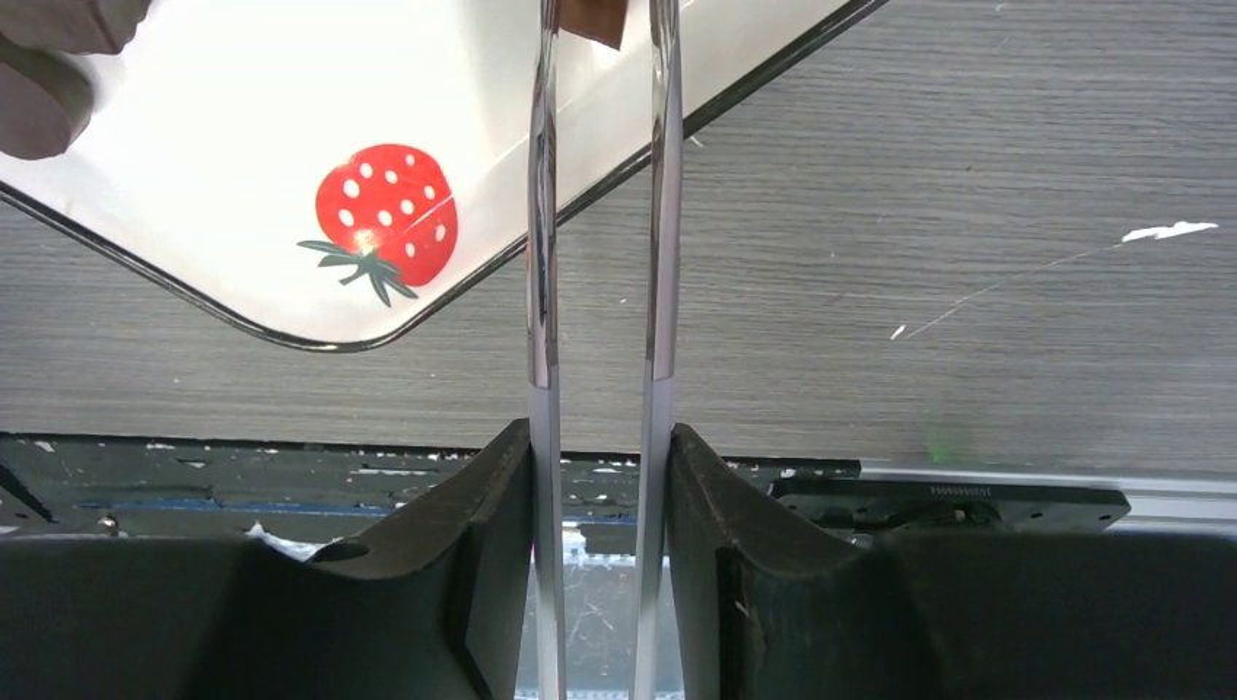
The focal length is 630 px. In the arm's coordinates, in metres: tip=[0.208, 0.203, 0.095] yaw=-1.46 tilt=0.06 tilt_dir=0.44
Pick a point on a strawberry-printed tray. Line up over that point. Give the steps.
Strawberry-printed tray: at (289, 171)
Where the gripper would land: (606, 217)
Offset right in the picture ~ -0.096 m
Offset up in the picture ~ 0.021 m
Picture right, in the arm's axes = (cos(yaw), sin(yaw)) = (cos(-1.46), sin(-1.46)) = (0.111, -0.994)
Picture up, in the arm's axes = (-sin(yaw), cos(yaw)) = (0.994, 0.111)
Move = offset right * picture right + offset up * picture up = -0.096 * (0.111, -0.994) + 0.021 * (0.994, 0.111) = (0.010, 0.098) m
Goal = tip + move = (0.208, 0.203) + (0.010, 0.098) = (0.218, 0.301) m
Distance to move = sqrt(0.010**2 + 0.098**2) = 0.099 m
Lined up to begin with (within 0.02 m)? 0.099 >= 0.02, so no
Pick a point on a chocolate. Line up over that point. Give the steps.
Chocolate: at (44, 88)
Where the gripper would land: (606, 217)
Offset right in the picture ~ -0.138 m
Offset up in the picture ~ 0.055 m
Picture right, in the arm's axes = (cos(yaw), sin(yaw)) = (cos(-1.46), sin(-1.46)) = (0.111, -0.994)
Picture up, in the arm's axes = (-sin(yaw), cos(yaw)) = (0.994, 0.111)
Move = offset right * picture right + offset up * picture up = -0.138 * (0.111, -0.994) + 0.055 * (0.994, 0.111) = (0.039, 0.143) m
Goal = tip + move = (0.208, 0.203) + (0.039, 0.143) = (0.247, 0.346) m
Distance to move = sqrt(0.039**2 + 0.143**2) = 0.148 m
Lined up to begin with (within 0.02 m)? 0.148 >= 0.02, so no
